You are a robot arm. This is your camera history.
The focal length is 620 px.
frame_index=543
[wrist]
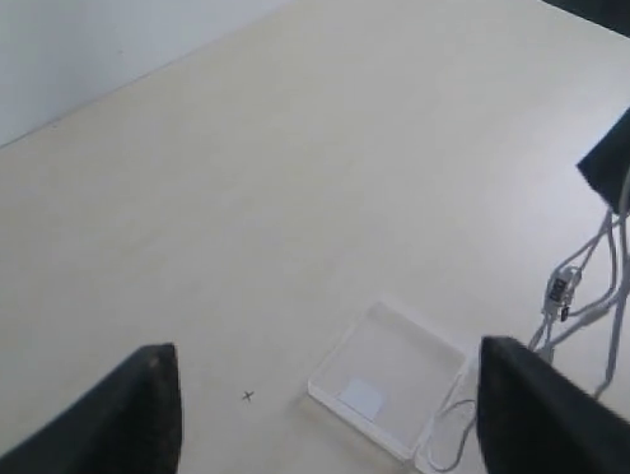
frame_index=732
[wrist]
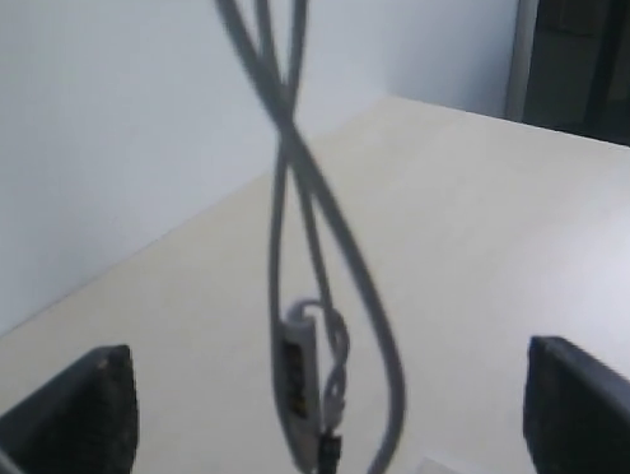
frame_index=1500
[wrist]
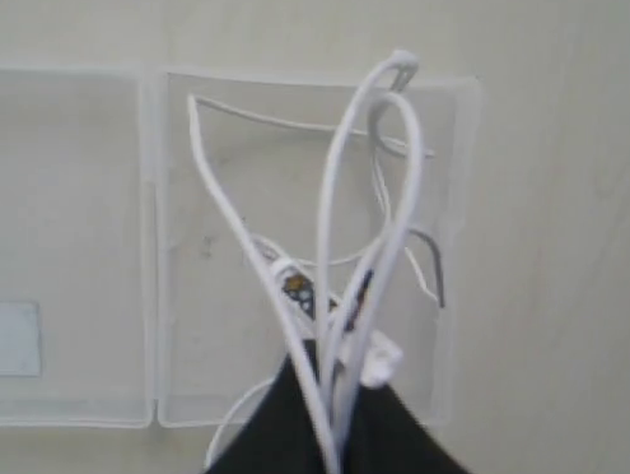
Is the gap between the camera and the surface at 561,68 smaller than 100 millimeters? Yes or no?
no
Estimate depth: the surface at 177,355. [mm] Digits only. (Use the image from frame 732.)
590
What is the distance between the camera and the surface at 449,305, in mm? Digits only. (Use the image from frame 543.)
550
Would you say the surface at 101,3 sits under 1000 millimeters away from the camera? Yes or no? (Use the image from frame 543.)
yes
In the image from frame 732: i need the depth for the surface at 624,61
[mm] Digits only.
2594
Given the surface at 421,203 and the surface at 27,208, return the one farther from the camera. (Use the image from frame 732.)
surface at 421,203
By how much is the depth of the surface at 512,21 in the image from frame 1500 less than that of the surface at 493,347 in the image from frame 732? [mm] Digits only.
377
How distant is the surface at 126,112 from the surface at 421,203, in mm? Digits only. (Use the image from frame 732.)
361
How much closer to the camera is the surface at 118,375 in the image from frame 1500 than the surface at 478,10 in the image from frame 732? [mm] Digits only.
1030
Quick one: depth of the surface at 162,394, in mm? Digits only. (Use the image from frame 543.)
107
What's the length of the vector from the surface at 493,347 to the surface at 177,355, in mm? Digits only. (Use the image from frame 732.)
289
